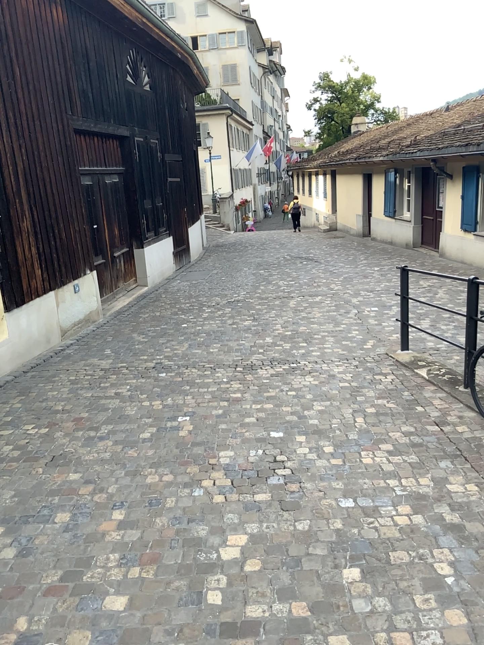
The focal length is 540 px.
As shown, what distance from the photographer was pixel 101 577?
2484 millimetres

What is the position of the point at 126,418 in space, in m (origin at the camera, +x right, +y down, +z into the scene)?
(-0.95, 0.85, 4.45)

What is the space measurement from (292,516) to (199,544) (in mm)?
531

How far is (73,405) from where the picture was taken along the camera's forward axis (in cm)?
482

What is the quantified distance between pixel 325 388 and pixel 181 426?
1.42 metres

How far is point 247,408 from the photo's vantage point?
4.53m

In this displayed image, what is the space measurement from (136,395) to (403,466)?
257 centimetres

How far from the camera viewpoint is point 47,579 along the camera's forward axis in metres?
2.48

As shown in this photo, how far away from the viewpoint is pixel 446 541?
2602 millimetres

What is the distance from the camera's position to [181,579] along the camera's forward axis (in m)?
2.44

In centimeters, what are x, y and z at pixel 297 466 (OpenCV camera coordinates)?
(37, 98, 347)

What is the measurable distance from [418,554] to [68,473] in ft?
7.29

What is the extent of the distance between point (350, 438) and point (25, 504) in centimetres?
217

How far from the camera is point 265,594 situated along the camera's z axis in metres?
2.31

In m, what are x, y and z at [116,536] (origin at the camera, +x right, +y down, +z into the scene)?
(-0.65, 1.16, 2.81)

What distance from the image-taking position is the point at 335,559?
2.51 meters

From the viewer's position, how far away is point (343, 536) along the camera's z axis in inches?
106
